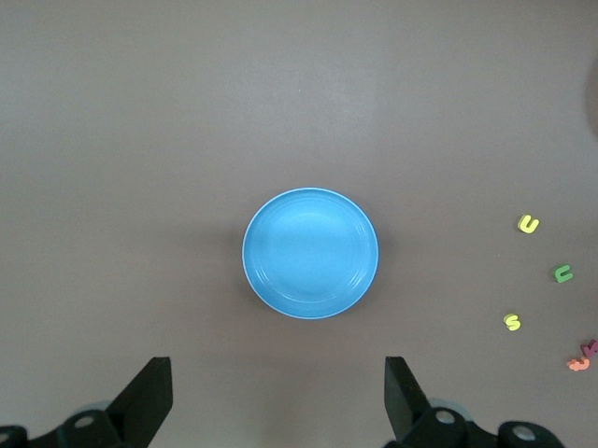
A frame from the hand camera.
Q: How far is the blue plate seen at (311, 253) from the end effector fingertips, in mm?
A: 381 millimetres.
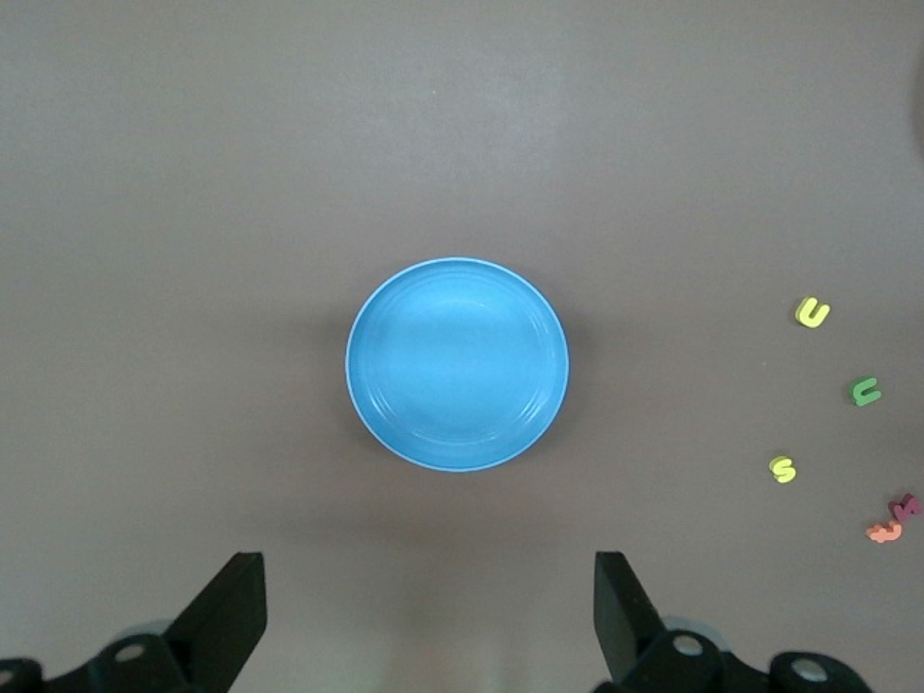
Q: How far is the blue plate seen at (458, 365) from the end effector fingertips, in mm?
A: 353 millimetres.
